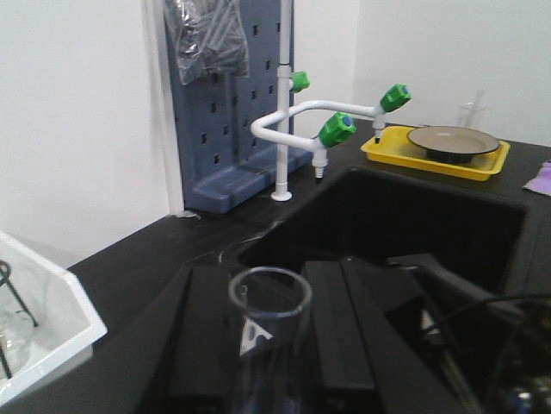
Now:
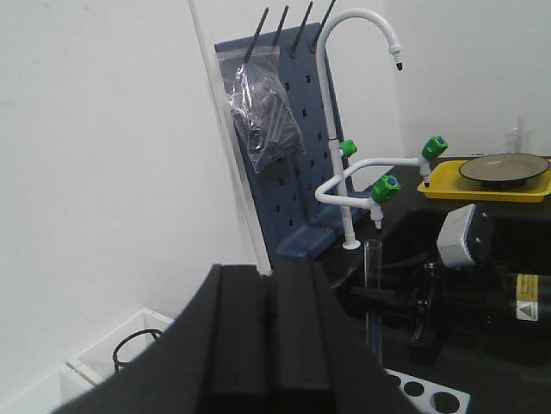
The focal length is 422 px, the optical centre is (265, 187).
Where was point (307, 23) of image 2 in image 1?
out of view
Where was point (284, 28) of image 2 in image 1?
out of view
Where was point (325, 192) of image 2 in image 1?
[263, 126]
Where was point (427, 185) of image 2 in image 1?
[377, 140]
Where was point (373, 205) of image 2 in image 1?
[318, 148]
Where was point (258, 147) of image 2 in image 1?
[191, 50]
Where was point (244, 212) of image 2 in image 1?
[160, 134]
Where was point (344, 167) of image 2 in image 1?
[290, 104]
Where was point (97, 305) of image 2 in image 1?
out of view
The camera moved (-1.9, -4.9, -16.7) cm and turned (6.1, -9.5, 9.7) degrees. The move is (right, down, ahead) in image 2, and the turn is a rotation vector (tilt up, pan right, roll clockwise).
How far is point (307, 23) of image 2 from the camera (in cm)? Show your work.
In image 1: out of view, so can't triangulate
Estimated depth ≈ 111.2 cm
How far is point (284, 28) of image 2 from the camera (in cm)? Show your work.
In image 1: out of view, so can't triangulate
Estimated depth ≈ 105.2 cm
